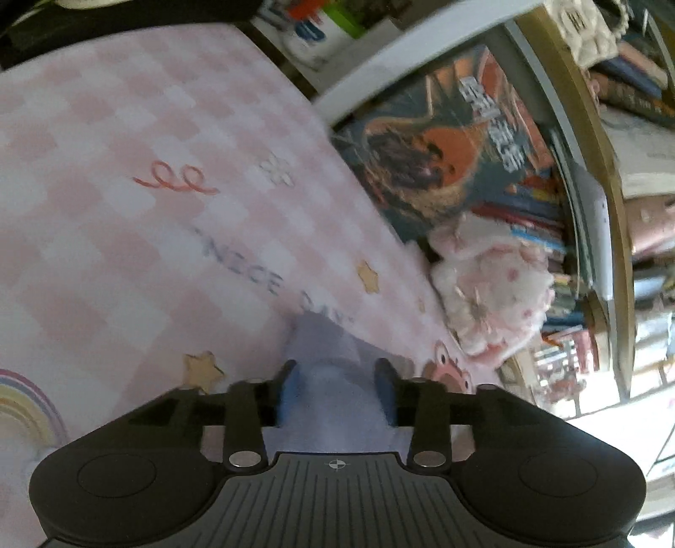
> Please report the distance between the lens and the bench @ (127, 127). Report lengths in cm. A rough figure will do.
The bench @ (127, 127) sits about 16 cm away.
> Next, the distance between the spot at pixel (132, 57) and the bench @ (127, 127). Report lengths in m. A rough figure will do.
I get 0.09 m.
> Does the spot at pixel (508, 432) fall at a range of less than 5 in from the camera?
yes
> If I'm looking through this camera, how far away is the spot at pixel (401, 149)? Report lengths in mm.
Looks like 345 mm.
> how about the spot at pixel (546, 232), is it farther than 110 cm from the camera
no
